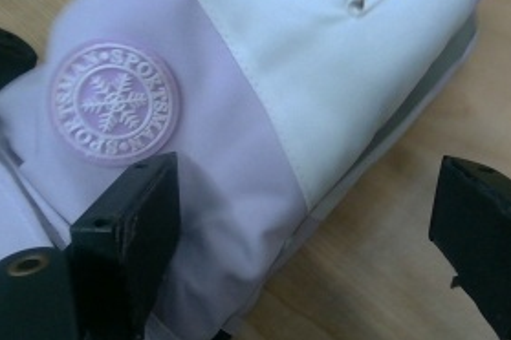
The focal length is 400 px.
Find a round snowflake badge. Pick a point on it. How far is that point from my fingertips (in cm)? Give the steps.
Where the fingertips would meet: at (298, 187), depth ≈ 11.2 cm
Round snowflake badge: at (116, 105), depth ≈ 10.9 cm
Forward = object depth - fingertip depth = 10.9 - 11.2 = -0.3 cm
Right of the fingertips ≈ -5.0 cm
Down from the fingertips ≈ -2.3 cm
Total distance = √(forward² + right² + down²) = √((-0.3)² + (-5.0)² + (-2.3)²) = 5.5 cm
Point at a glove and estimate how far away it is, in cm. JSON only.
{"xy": [246, 55], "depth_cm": 11.2}
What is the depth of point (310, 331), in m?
0.122
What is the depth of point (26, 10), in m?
0.220
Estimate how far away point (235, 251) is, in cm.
10.7
